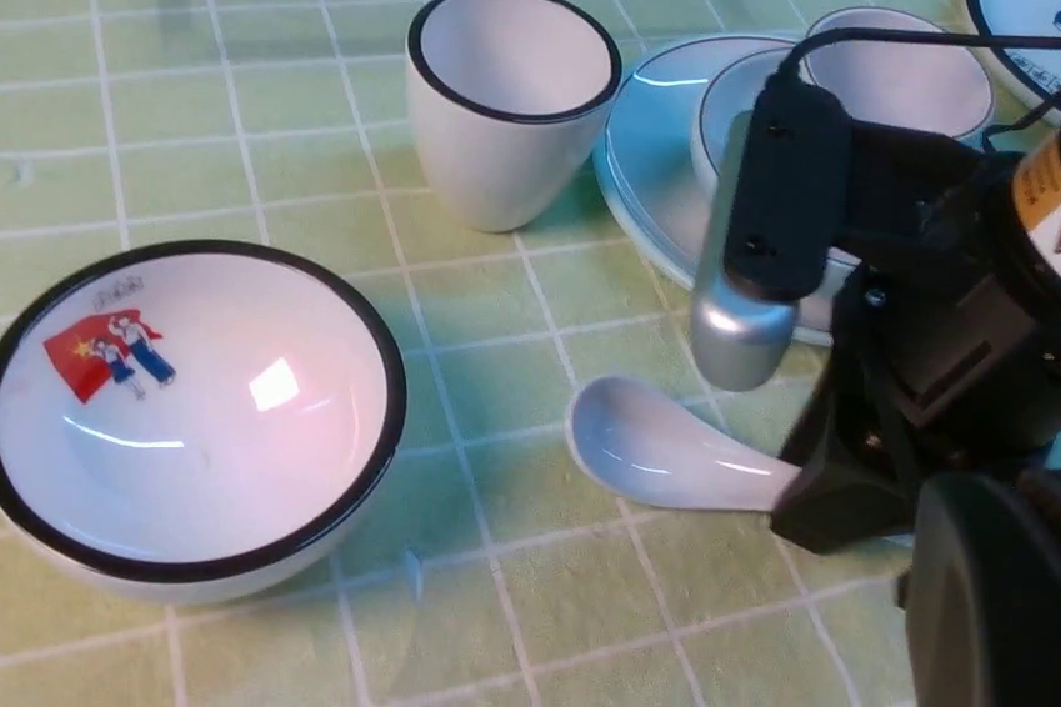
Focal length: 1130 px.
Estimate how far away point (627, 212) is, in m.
0.443
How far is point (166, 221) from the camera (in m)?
0.425
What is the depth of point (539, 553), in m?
0.363
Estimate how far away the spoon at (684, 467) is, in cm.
37.7
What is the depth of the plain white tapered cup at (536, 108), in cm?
40.5
